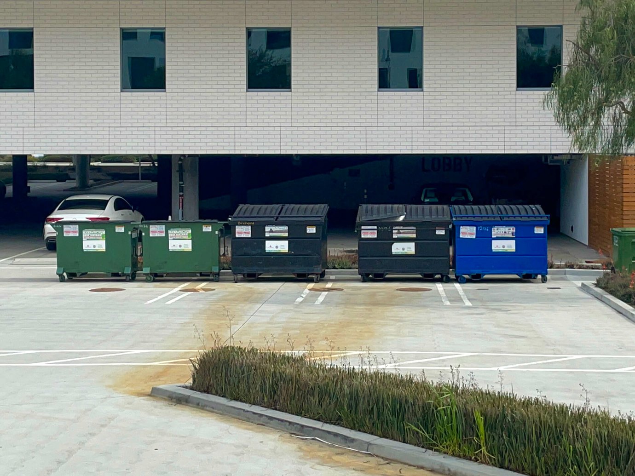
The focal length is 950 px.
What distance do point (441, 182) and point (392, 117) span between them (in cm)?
1613

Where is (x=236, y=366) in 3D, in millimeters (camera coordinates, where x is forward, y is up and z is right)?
(9453, -1285, -810)

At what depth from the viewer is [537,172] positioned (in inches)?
1626

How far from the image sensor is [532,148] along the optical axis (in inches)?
1040

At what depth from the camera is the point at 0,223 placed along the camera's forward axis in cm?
3591

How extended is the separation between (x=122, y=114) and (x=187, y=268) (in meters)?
7.49

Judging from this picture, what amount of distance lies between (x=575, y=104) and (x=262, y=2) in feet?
36.7

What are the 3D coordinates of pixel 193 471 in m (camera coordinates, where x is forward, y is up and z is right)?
(7.28, -1.80, -0.95)

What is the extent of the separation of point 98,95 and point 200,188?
51.3 ft

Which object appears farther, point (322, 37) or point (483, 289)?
point (322, 37)

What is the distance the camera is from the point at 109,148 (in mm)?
26891

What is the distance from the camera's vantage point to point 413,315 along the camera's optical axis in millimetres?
16016

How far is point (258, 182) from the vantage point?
4281 centimetres

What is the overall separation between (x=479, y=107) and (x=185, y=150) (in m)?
8.33

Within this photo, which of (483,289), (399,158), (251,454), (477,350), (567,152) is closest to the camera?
(251,454)

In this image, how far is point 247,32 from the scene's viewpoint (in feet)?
88.3

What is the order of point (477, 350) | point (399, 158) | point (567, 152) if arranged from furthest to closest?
point (399, 158) > point (567, 152) > point (477, 350)

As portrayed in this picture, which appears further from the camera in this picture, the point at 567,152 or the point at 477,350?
the point at 567,152

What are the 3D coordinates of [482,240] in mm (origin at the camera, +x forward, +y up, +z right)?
(20672, -50, 3598)

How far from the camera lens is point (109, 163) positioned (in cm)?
7888

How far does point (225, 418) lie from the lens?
8914 mm

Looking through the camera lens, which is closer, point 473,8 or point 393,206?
point 393,206

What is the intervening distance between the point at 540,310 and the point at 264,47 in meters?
13.4
